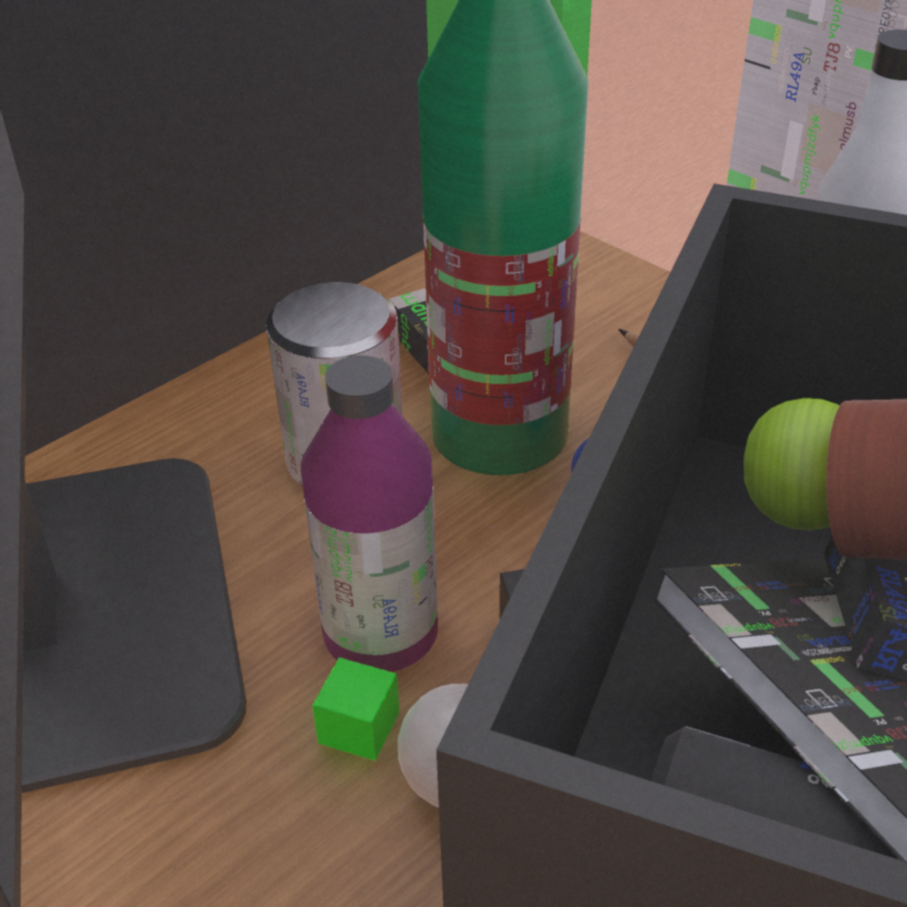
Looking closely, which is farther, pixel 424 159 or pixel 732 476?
pixel 732 476

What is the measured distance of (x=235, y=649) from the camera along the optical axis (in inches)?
24.19

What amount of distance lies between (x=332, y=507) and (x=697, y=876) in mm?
245

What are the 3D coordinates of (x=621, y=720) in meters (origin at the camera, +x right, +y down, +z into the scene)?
(0.083, 0.131, 0.584)

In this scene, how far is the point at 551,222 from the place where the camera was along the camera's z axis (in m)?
0.62

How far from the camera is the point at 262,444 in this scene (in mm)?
755

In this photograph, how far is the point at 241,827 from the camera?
21.47 inches

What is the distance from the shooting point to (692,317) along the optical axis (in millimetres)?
602

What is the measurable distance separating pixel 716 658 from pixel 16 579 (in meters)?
0.30

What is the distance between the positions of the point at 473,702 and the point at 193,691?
0.821 feet

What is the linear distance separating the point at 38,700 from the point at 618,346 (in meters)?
0.45

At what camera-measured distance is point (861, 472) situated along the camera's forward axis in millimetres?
474

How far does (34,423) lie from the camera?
0.89 meters

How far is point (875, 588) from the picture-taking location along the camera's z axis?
1.670 ft

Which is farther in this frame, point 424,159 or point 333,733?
point 424,159

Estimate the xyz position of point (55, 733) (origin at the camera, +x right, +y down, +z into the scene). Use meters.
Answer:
(-0.193, 0.136, 0.575)

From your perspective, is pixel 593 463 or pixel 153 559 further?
pixel 153 559

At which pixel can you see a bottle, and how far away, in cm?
(371,521), 54.3 cm
